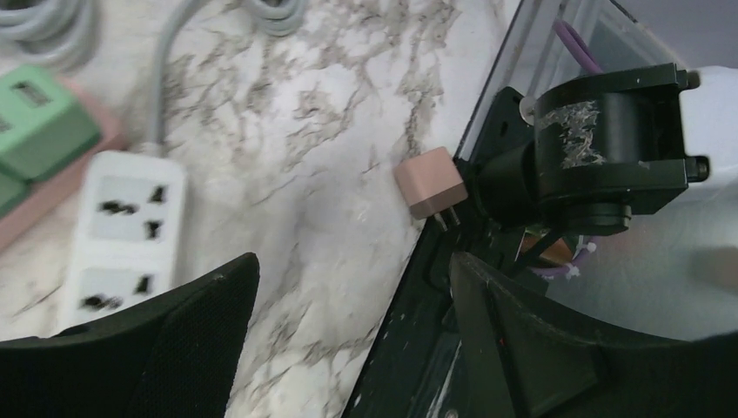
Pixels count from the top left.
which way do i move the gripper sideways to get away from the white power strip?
right
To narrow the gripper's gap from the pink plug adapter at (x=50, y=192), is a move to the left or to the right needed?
left
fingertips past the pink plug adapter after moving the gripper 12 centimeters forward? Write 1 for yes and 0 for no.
1
